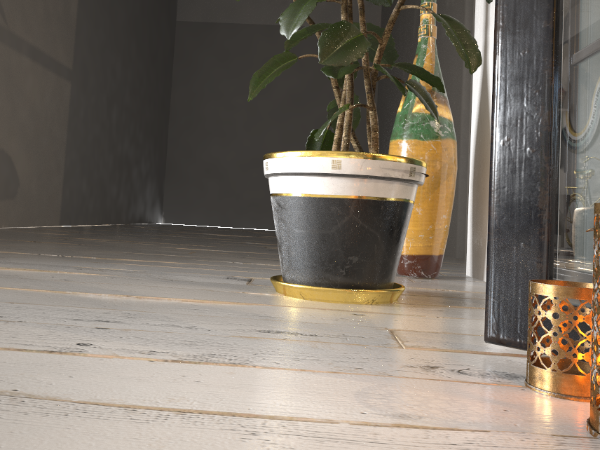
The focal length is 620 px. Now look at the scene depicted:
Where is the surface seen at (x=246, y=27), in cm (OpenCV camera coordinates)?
(-69, -253, 778)

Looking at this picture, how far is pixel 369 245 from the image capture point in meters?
1.24

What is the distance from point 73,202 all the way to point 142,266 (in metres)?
3.33

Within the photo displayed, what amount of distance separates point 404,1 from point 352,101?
238mm

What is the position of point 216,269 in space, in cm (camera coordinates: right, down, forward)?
(-24, 13, 179)

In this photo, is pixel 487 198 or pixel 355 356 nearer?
pixel 355 356

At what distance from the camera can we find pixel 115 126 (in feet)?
18.6

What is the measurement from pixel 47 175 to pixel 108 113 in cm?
134

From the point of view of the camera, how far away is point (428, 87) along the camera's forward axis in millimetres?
1899

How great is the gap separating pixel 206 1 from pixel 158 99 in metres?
1.61

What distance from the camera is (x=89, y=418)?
480 mm

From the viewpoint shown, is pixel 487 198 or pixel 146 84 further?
pixel 146 84

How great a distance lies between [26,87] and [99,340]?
3572 millimetres

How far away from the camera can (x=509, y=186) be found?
826mm

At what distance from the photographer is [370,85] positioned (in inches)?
52.2

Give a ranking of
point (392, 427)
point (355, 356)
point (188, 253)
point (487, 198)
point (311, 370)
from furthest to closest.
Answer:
point (188, 253)
point (487, 198)
point (355, 356)
point (311, 370)
point (392, 427)

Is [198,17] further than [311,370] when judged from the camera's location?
Yes

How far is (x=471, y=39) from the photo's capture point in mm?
1230

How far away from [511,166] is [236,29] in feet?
24.5

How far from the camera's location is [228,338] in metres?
0.82

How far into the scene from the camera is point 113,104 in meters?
5.57

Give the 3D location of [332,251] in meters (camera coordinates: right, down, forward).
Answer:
(0.06, 0.05, 1.24)

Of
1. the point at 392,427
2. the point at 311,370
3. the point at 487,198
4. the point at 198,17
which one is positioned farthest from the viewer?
the point at 198,17
